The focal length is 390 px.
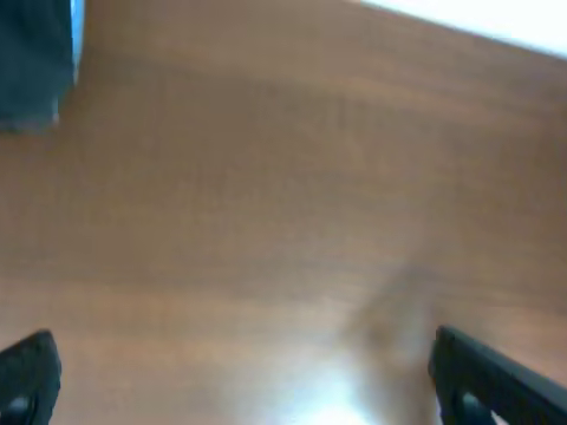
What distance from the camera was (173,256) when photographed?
428 millimetres

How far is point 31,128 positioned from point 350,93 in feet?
1.281

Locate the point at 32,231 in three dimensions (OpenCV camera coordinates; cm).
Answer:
(-26.7, 2.1, 38.3)

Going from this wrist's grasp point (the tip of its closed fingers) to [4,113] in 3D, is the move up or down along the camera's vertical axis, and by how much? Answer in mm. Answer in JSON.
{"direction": "up", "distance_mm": 123}

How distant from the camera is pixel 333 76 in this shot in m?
0.516

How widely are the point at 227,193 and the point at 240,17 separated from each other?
22.7cm

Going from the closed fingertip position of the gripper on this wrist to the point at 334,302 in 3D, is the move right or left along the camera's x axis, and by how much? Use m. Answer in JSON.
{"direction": "right", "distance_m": 0.072}

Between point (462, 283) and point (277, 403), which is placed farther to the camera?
point (462, 283)

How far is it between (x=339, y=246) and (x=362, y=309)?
8.6cm

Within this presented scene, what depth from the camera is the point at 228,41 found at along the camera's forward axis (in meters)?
0.475

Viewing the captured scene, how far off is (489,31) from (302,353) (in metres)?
0.551

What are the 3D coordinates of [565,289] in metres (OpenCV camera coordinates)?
(0.417, 0.115, 0.604)

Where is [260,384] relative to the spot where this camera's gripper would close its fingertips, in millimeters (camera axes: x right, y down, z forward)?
(-18, 167, 351)

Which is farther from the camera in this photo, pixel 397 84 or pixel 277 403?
pixel 397 84

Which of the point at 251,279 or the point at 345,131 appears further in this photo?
the point at 345,131

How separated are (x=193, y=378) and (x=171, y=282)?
0.110 metres

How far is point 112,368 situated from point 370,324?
311 mm

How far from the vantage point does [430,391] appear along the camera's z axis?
20.32 inches

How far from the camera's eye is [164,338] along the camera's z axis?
41.6 cm

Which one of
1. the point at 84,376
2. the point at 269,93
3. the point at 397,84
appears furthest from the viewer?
the point at 397,84

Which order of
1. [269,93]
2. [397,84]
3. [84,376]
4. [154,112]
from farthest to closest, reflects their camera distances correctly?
[397,84], [269,93], [154,112], [84,376]

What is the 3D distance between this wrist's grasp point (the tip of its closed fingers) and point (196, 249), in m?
0.355

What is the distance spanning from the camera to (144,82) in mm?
437

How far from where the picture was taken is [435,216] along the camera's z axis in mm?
545

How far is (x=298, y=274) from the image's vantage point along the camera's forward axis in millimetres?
474

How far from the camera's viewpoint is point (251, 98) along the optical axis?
18.78 inches

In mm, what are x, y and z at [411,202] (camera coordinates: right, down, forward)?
(171, -13, 535)
